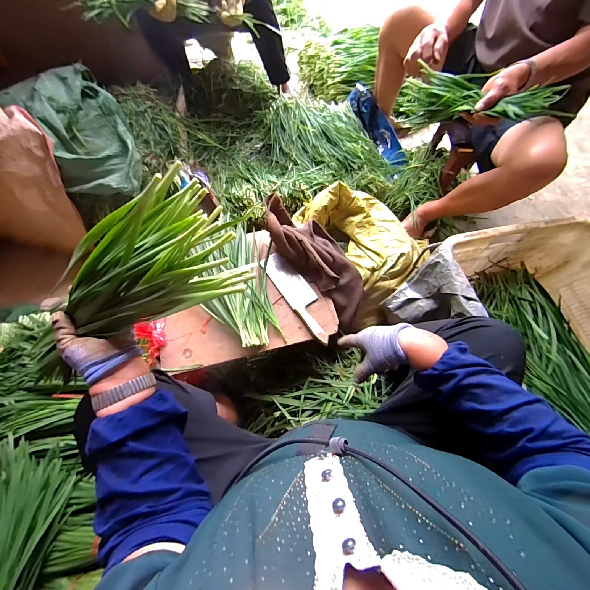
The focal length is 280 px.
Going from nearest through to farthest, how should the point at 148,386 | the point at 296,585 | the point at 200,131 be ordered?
the point at 296,585 < the point at 148,386 < the point at 200,131

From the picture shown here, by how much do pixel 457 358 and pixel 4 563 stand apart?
909 mm

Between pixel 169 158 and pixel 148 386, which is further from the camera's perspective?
pixel 169 158

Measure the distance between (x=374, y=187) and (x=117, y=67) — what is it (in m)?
1.183

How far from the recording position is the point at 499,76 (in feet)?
2.131

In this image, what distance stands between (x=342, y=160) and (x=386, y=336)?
0.945m

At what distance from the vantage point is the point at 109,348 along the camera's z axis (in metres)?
0.371

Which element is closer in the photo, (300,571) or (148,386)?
(300,571)

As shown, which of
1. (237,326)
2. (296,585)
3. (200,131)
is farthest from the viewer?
(200,131)

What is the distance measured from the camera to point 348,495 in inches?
9.91

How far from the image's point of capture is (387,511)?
0.747 feet

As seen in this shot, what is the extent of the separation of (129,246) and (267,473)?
30.0 cm

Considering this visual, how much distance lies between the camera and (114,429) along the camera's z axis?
1.097 feet

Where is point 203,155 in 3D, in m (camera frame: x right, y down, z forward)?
(-0.411, -0.627, 1.239)

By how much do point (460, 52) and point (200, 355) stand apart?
4.148 ft

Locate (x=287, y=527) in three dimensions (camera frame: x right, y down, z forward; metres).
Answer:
(-0.006, 0.198, 0.235)

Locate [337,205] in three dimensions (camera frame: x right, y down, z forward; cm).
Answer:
(13.2, -28.0, 86.6)

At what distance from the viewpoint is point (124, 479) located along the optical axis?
0.332m

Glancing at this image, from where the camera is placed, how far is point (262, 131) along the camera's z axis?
1.296 metres

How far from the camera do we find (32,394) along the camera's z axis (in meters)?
0.667

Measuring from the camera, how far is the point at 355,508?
0.241m

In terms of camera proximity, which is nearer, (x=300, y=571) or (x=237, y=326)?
(x=300, y=571)

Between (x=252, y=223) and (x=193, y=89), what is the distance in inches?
29.21
